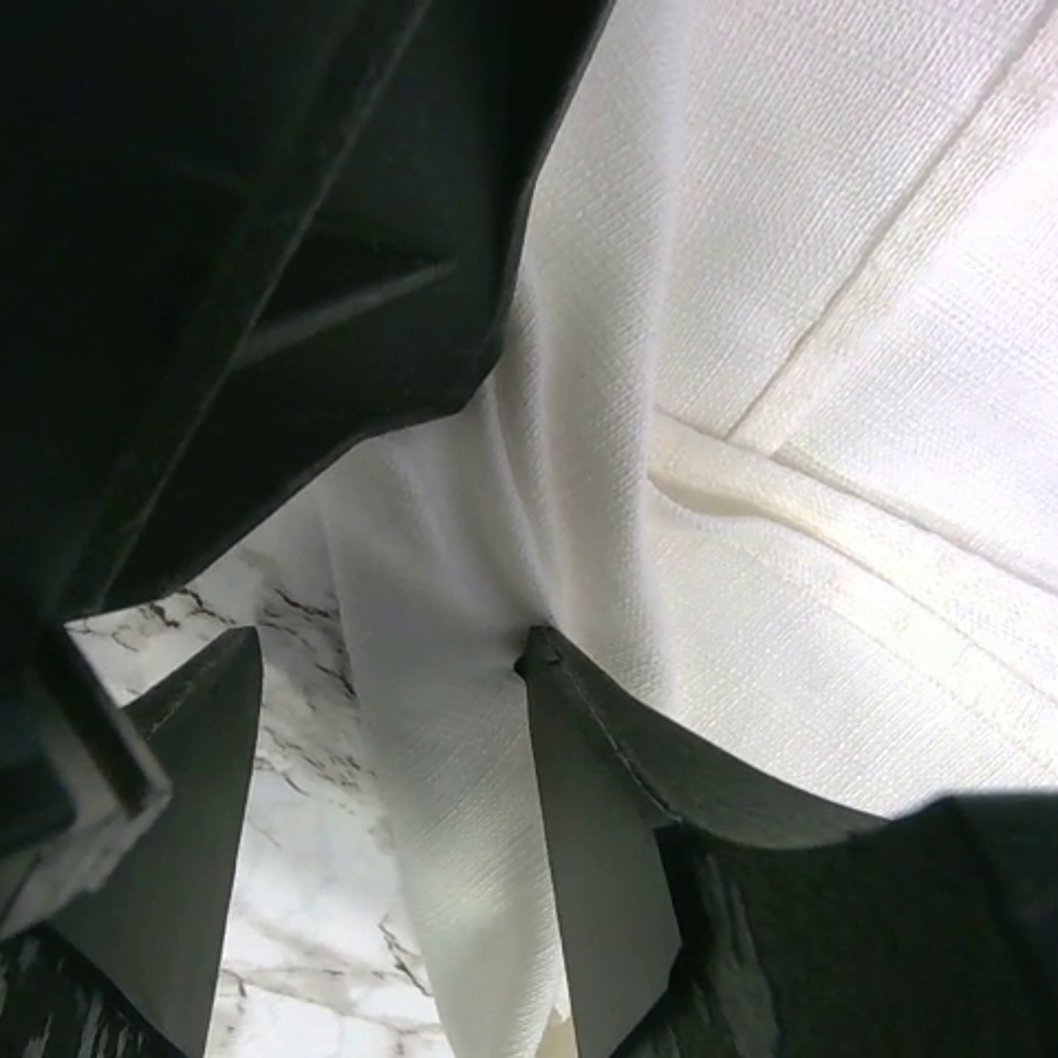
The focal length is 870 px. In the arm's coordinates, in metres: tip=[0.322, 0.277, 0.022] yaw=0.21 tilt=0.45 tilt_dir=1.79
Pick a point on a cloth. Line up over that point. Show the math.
Cloth: at (790, 446)
Going straight down, the gripper lands at: (391, 648)
Offset right in the picture: about 0.066 m
Offset up in the picture: about 0.034 m
Picture right, in the arm's axes = (cos(yaw), sin(yaw)) = (cos(0.21), sin(0.21)) = (0.978, 0.208)
Picture up, in the arm's axes = (-sin(yaw), cos(yaw)) = (-0.208, 0.978)
Move = offset right * picture right + offset up * picture up = 0.066 * (0.978, 0.208) + 0.034 * (-0.208, 0.978) = (0.057, 0.047) m
New position = tip + move = (0.322, 0.277) + (0.057, 0.047) = (0.379, 0.324) m
Distance to move = sqrt(0.057^2 + 0.047^2) = 0.074 m
Lined up before the move (within 0.02 m)? 0.074 >= 0.02, so no
